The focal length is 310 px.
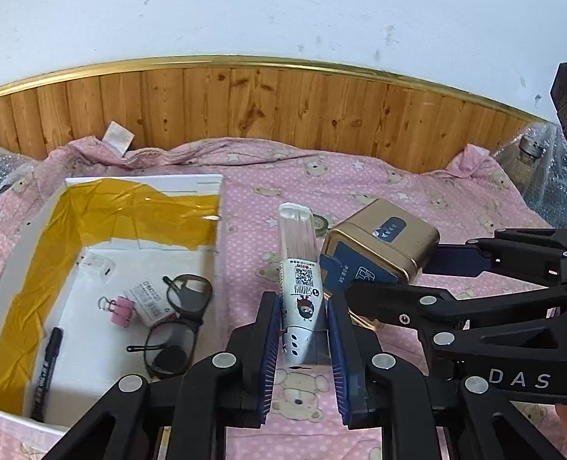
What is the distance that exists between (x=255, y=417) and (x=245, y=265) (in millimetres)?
355

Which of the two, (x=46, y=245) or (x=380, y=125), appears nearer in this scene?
(x=46, y=245)

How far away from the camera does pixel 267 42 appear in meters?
0.501

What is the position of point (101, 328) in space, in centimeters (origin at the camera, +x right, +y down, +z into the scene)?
(-21.6, 11.7, 30.5)

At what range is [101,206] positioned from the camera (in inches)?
14.24

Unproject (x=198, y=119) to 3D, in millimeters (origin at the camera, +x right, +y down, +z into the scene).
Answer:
(-173, -222, 576)

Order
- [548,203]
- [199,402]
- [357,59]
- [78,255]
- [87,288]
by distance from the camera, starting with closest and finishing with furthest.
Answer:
[199,402], [87,288], [78,255], [357,59], [548,203]

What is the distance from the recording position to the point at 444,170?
0.697m

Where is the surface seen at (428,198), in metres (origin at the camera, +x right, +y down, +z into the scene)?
(0.308, -0.066, 0.601)

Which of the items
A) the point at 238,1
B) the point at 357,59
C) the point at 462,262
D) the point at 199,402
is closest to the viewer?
the point at 199,402

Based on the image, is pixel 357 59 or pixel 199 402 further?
pixel 357 59

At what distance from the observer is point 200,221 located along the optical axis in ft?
1.311

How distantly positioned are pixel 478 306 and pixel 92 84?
696mm

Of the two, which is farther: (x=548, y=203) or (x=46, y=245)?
(x=548, y=203)

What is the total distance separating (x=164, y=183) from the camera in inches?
14.14

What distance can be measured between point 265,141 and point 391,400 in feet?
1.966

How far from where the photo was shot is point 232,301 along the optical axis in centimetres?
36.8

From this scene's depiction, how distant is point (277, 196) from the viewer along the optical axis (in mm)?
539

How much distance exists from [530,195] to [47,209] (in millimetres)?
1014

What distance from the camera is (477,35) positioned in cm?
48.8

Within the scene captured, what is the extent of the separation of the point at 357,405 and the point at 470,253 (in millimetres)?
124

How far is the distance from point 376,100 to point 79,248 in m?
0.610

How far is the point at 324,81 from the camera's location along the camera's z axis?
55.3 cm
